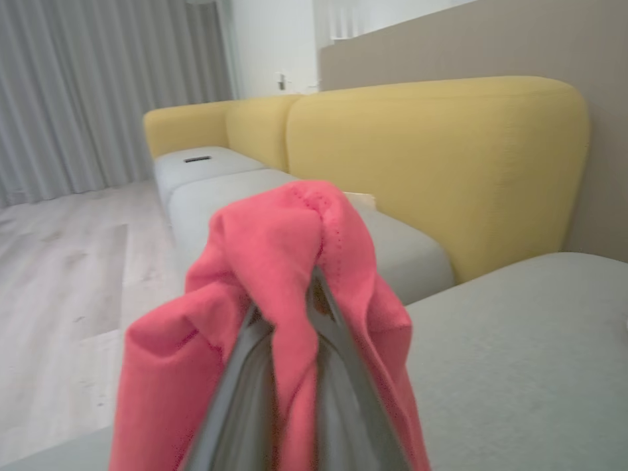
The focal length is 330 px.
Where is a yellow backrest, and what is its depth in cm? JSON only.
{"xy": [461, 148], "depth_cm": 70.6}
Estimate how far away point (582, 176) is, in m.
0.76
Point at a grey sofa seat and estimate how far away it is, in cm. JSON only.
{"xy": [549, 393], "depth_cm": 32.2}
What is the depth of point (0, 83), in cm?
264.1
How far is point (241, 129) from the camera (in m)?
2.21
